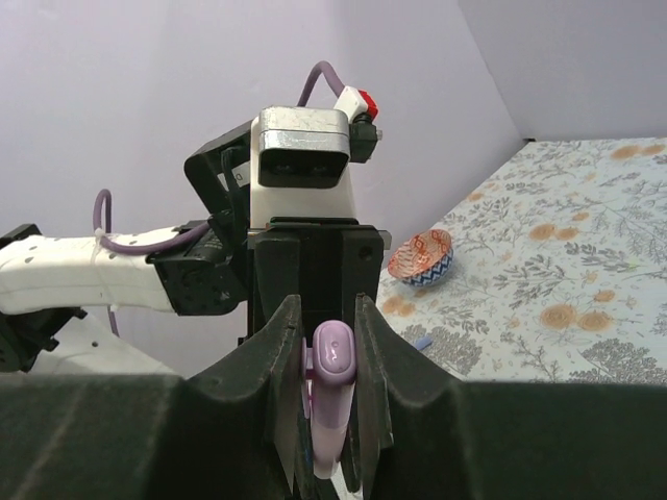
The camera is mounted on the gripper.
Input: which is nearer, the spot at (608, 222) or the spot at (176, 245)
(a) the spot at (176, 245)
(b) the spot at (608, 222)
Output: a
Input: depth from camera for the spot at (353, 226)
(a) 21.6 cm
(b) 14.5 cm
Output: a
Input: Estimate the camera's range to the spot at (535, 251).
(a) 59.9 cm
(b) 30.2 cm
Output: a
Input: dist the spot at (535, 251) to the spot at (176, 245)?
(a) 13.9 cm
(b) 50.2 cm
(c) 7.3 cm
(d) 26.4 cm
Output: b
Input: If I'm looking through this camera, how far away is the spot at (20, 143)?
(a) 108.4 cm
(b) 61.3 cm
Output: b
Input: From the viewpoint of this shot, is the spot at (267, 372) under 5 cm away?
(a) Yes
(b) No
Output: b
